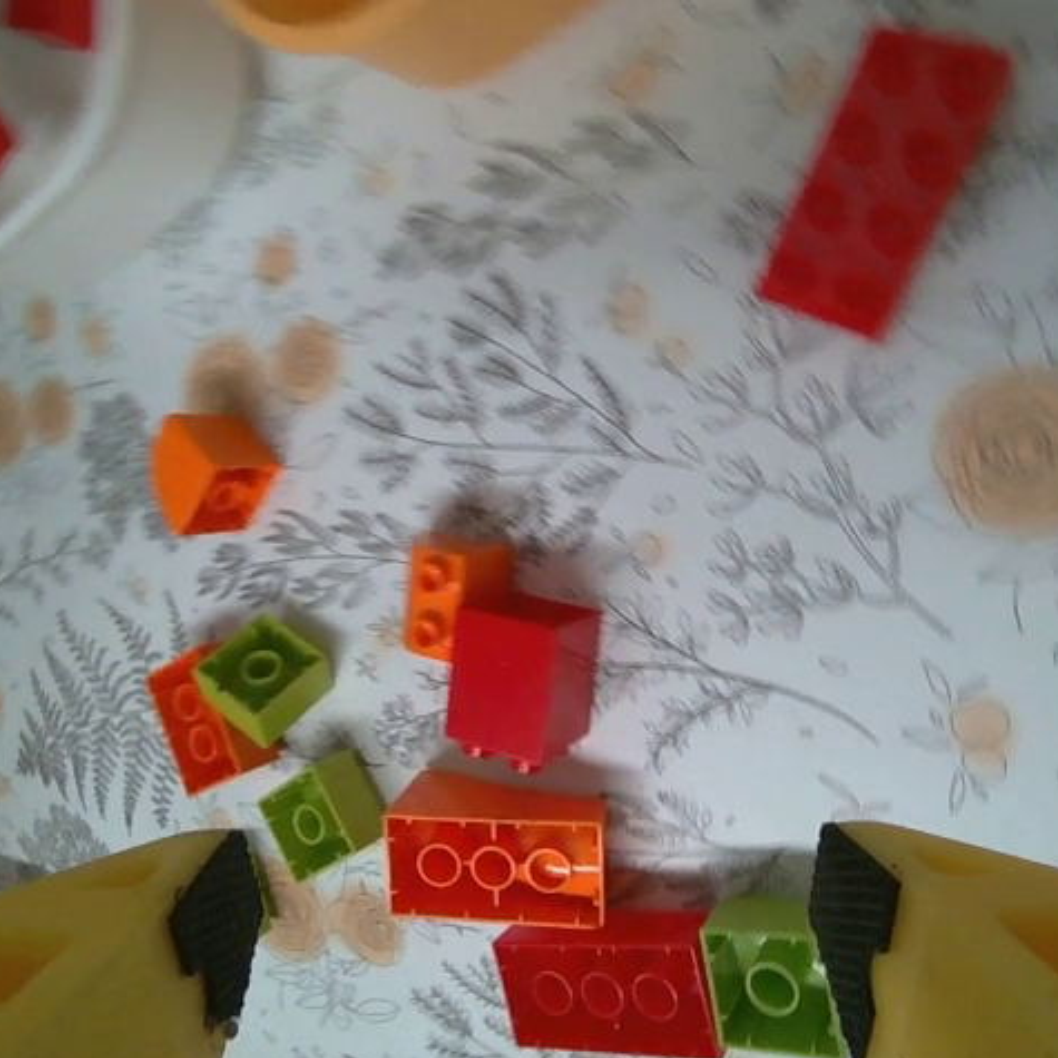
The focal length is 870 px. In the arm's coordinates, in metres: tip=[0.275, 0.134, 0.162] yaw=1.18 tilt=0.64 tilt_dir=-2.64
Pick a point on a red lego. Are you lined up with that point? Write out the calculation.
Red lego: at (923, 101)
Spot straight below the gripper: (822, 638)
Error right in the picture ≈ 0.025 m
Error up in the picture ≈ 0.122 m
Picture right, in the arm's axes = (cos(yaw), sin(yaw)) = (cos(1.18), sin(1.18)) = (0.381, 0.925)
Picture up, in the arm's axes = (-sin(yaw), cos(yaw)) = (-0.925, 0.381)
Move = error right × picture right + error up × picture up = 0.025 × (0.381, 0.925) + 0.122 × (-0.925, 0.381) = (-0.103, 0.070) m
New position = tip + move = (0.275, 0.134) + (-0.103, 0.070) = (0.172, 0.204) m
Length of the move = √((-0.103)² + 0.070²) = 0.125 m
Lined up (within 0.02 m)? 0.125 ≥ 0.02, so no
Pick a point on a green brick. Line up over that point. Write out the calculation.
Green brick: at (263, 678)
Spot straight below the gripper: (822, 638)
Error right in the picture ≈ -0.181 m
Error up in the picture ≈ -0.025 m
Picture right, in the arm's axes = (cos(yaw), sin(yaw)) = (cos(1.18), sin(1.18)) = (0.381, 0.925)
Picture up, in the arm's axes = (-sin(yaw), cos(yaw)) = (-0.925, 0.381)
Move = error right × picture right + error up × picture up = -0.181 × (0.381, 0.925) + (-0.025) × (-0.925, 0.381) = (-0.046, -0.177) m
New position = tip + move = (0.275, 0.134) + (-0.046, -0.177) = (0.229, -0.043) m
Length of the move = √((-0.046)² + (-0.177)²) = 0.183 m
Lined up before moving (within 0.02 m)? 0.183 ≥ 0.02, so no
